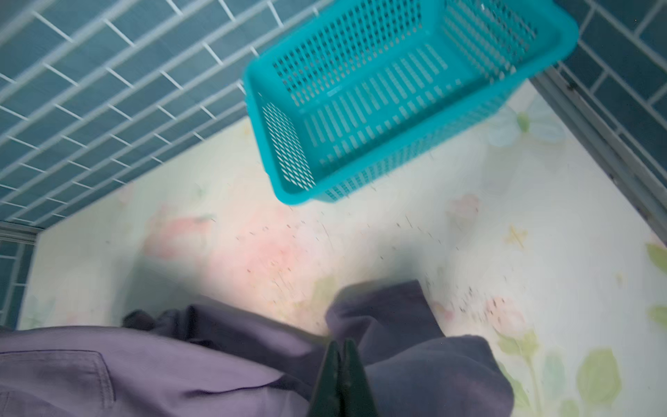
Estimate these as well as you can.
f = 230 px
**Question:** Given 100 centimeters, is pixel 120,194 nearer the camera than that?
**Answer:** yes

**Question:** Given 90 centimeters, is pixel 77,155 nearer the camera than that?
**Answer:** yes

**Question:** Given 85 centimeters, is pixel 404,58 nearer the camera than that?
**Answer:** yes

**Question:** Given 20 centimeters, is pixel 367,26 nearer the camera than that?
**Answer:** no

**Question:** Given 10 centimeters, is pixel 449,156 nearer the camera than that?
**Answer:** no

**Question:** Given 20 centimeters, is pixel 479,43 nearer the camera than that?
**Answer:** no

